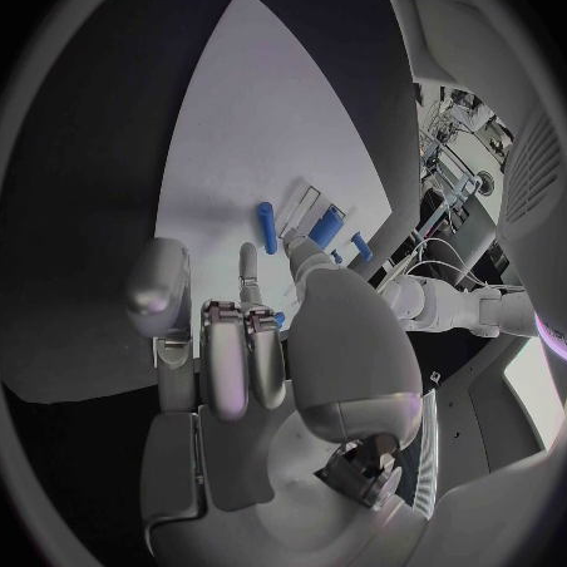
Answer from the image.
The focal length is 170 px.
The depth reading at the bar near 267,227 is 0.154 m.
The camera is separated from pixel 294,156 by 0.130 m.
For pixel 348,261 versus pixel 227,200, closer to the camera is pixel 227,200.
